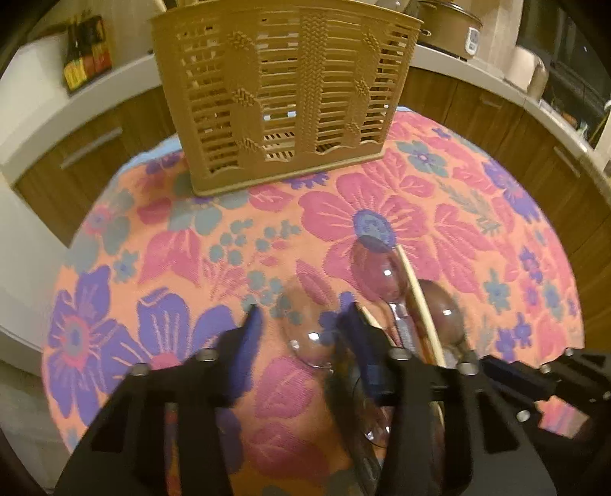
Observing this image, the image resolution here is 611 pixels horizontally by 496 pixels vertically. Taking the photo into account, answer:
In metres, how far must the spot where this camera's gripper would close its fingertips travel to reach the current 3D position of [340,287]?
0.027

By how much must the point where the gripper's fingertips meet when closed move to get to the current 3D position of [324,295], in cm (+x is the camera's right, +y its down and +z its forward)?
(1.2, -1.0, 0.6)

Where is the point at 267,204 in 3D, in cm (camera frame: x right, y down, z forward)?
(-2.8, -3.6, 17.1)

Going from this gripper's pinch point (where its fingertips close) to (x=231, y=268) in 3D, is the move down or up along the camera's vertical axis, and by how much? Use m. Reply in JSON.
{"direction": "up", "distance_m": 0.025}

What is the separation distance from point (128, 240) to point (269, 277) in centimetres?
12.3

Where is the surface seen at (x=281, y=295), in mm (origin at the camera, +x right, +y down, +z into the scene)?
(-14, 25, 135)

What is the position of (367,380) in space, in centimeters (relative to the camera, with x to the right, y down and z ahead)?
(2.2, 4.6, 7.4)

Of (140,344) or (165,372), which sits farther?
(140,344)

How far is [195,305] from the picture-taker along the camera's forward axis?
0.420ft

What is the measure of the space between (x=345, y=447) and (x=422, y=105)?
60.9cm

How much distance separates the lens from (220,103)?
0.117 metres

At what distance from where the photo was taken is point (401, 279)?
0.144 meters

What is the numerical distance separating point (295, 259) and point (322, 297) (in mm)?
30

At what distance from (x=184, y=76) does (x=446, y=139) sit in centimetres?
31.5

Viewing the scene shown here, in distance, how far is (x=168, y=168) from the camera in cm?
19.3

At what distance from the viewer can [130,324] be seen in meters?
0.116

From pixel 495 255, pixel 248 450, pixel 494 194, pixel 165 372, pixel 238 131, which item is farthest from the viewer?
pixel 494 194

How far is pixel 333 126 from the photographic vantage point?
6.40 inches

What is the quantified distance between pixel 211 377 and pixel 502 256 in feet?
0.769

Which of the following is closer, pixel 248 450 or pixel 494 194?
pixel 248 450

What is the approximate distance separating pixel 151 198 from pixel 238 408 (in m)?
0.180

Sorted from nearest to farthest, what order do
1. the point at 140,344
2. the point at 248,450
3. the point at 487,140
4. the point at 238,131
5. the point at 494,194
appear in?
the point at 248,450, the point at 140,344, the point at 238,131, the point at 494,194, the point at 487,140

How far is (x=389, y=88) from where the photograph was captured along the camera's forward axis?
5.91 inches

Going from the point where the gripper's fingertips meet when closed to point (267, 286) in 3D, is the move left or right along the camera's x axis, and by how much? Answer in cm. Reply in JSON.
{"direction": "left", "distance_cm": 2.2}

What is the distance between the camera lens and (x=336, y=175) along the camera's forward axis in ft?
0.632

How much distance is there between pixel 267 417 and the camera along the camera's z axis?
0.325ft

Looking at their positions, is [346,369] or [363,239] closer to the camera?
[346,369]
